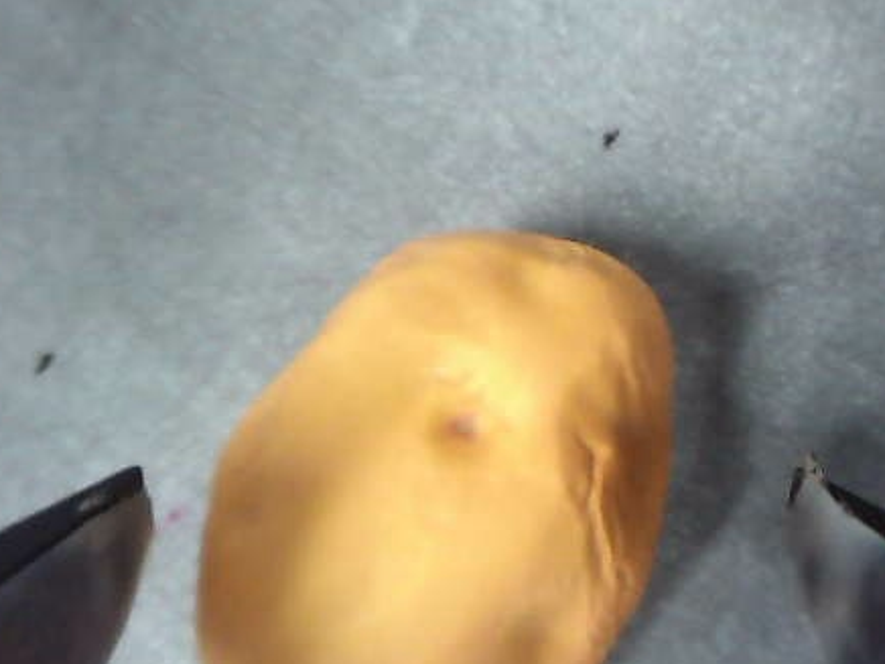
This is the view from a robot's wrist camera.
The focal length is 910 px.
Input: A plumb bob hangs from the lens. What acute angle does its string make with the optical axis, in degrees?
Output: 16°
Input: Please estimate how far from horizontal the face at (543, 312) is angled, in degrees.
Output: 31°
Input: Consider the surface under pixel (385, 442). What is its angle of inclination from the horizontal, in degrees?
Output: 10°
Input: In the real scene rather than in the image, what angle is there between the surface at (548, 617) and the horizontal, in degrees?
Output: 34°
